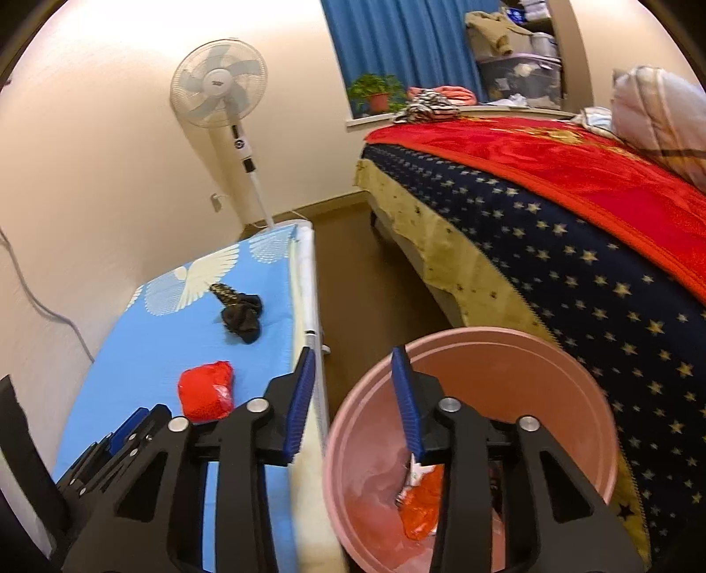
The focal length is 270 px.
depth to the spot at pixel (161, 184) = 0.72 m
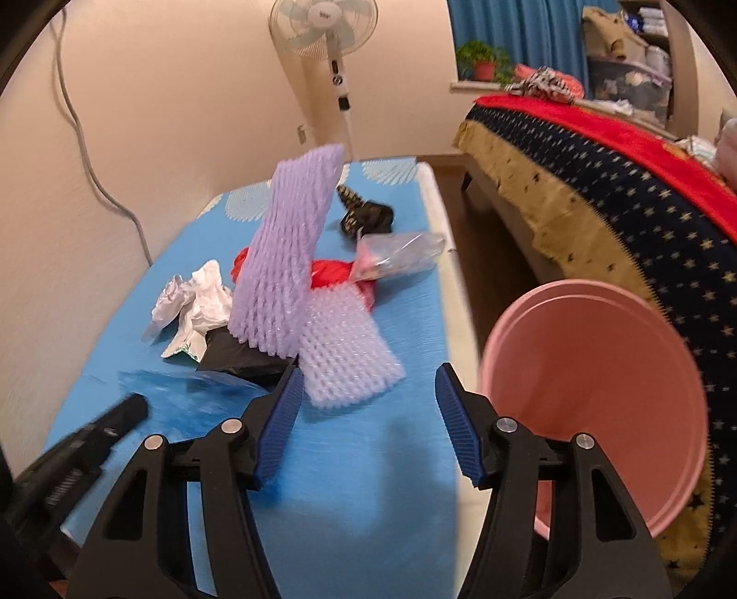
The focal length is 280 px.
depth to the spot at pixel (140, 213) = 0.35 m
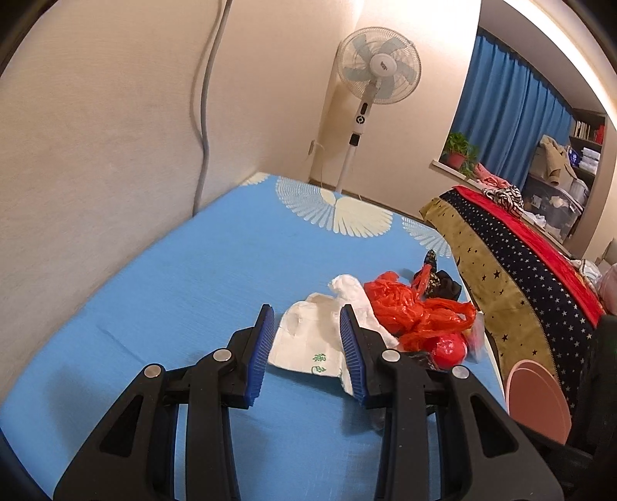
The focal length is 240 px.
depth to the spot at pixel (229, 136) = 0.34 m
